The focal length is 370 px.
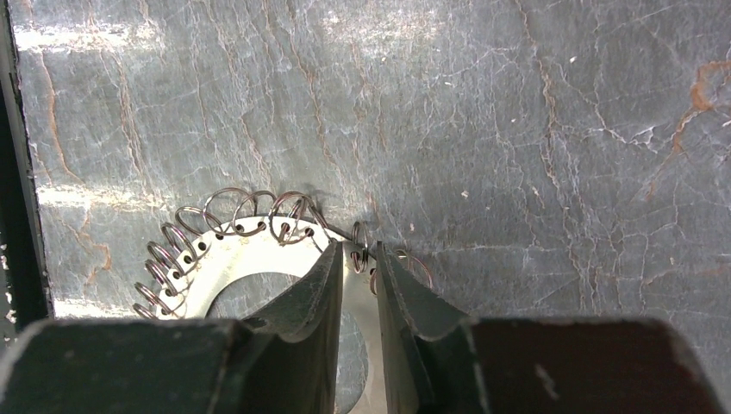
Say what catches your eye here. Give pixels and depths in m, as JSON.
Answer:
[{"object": "plate", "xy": [224, 254], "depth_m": 0.178}]

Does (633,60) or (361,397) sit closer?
(633,60)

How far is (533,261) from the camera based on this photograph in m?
0.153

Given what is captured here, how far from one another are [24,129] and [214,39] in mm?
118

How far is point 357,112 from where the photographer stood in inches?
6.09

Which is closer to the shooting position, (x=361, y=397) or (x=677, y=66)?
(x=677, y=66)

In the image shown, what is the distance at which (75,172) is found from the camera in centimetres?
18.7

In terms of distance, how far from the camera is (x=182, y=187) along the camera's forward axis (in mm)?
177

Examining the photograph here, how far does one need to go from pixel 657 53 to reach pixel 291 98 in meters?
0.138

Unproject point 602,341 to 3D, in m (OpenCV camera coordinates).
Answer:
(0.021, 0.012, 0.033)

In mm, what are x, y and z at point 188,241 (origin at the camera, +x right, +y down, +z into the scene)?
(-80, 15, 168)

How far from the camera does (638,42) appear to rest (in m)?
0.131

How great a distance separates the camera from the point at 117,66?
171 mm

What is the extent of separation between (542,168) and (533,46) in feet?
0.151

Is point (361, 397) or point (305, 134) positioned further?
point (361, 397)

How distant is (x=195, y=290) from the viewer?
0.602 feet

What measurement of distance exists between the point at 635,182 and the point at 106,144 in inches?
9.22

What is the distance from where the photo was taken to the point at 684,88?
0.131 meters
